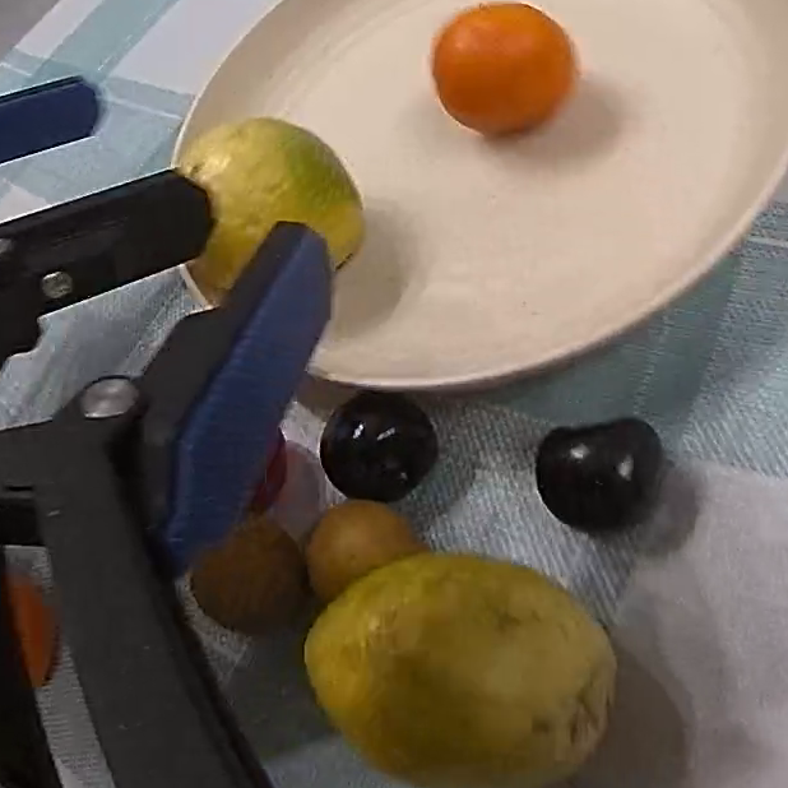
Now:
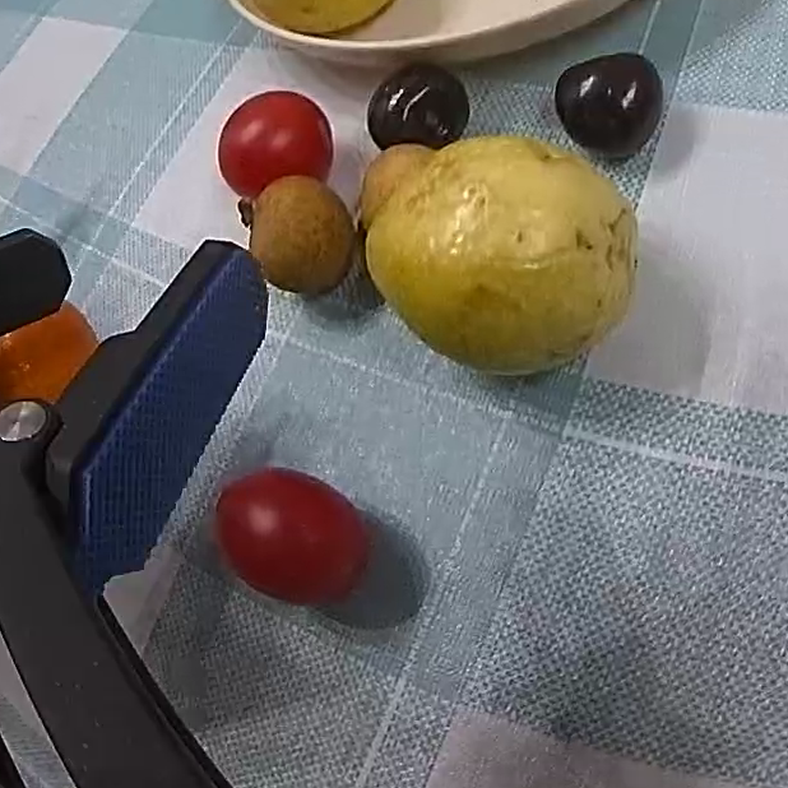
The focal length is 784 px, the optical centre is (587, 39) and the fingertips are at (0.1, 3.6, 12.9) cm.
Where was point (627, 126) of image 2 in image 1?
[619, 507]
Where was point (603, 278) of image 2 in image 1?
[565, 750]
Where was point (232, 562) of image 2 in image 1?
out of view
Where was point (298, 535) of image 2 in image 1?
out of view
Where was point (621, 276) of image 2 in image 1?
[590, 736]
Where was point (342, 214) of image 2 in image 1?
[291, 559]
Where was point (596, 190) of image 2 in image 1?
[559, 654]
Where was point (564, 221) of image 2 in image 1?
[517, 711]
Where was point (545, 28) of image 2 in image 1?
[530, 370]
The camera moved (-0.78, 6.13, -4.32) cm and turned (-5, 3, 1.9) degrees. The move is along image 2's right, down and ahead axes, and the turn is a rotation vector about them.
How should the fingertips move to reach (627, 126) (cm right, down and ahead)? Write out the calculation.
Same point in image 1: (619, 507)
Lens distortion: too large to triangulate
Depth by eye ~ 18.5 cm
Right of the camera = (x - centre x) * depth / focal length = (627 - 587) * 18.5 / 784 = 0.9 cm
Down from the camera = (y - centre y) * depth / focal length = (126 - 39) * 18.5 / 784 = 2.1 cm
From the fingertips = (right, down, depth) - fingertips = (0.9, 2.1, 18.5) - (0.1, 3.6, 12.9) = (0.8, -1.5, 5.6) cm
Is that point where the fingertips would close? no
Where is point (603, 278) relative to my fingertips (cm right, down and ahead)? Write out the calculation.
Same point in image 1: (565, 750)
Lens distortion: too large to triangulate
Depth by eye ~ 13.8 cm
Right of the camera = (x - centre x) * depth / focal length = (603 - 587) * 13.8 / 784 = 0.3 cm
Down from the camera = (y - centre y) * depth / focal length = (278 - 39) * 13.8 / 784 = 4.2 cm
From the fingertips = (right, down, depth) - fingertips = (0.3, 4.2, 13.8) - (0.1, 3.6, 12.9) = (0.2, 0.6, 0.9) cm
Is that point where the fingertips would close? maybe
